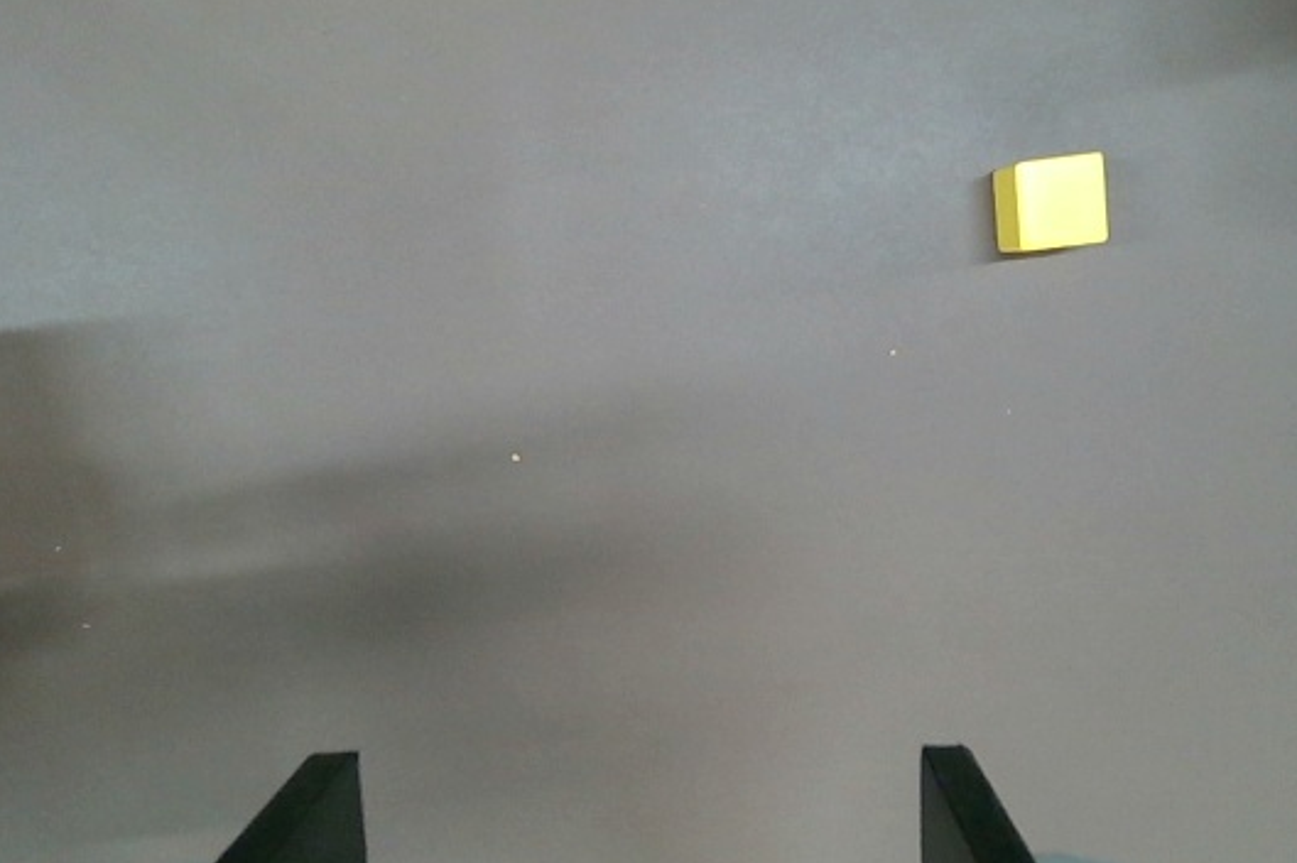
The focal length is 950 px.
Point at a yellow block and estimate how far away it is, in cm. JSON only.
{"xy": [1050, 204], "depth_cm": 52.8}
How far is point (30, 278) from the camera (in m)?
0.594
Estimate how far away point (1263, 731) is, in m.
0.625
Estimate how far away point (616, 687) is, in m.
0.630
